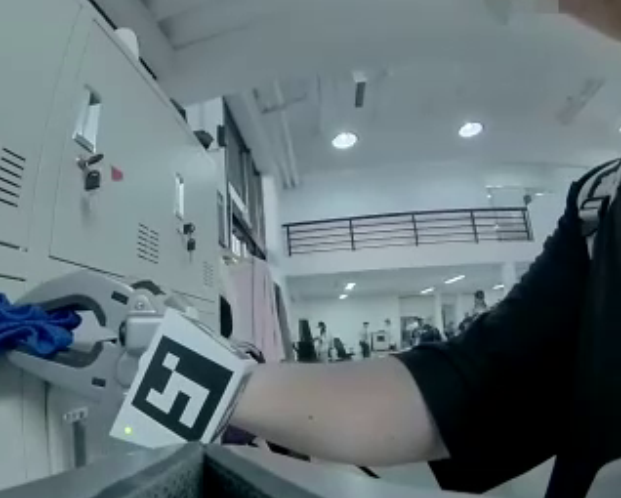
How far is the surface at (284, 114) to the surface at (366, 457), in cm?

~504.9 cm

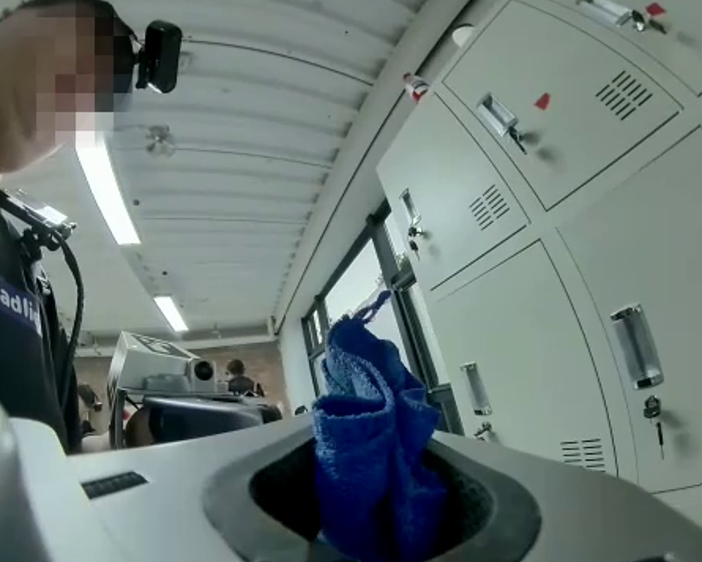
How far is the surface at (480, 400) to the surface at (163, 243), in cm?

~274.8 cm

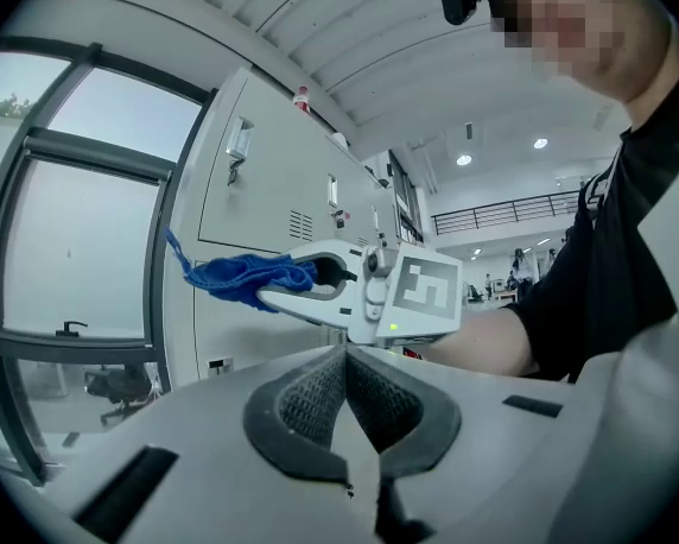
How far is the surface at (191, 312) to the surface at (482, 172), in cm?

~620.6 cm

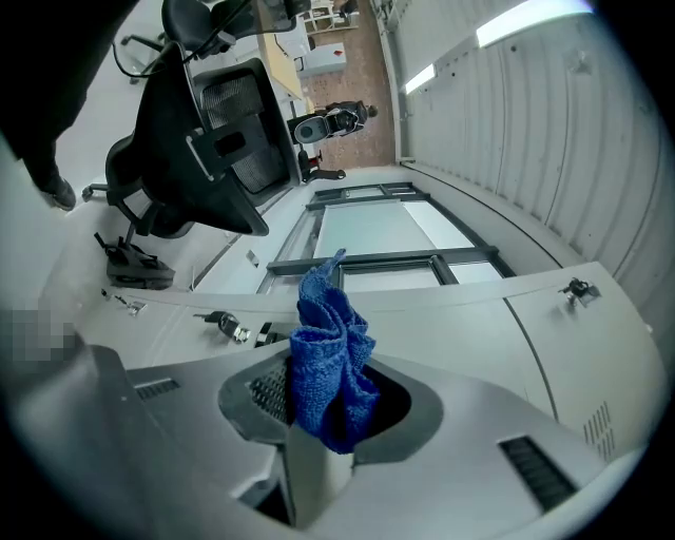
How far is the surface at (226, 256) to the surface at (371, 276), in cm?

~119.9 cm

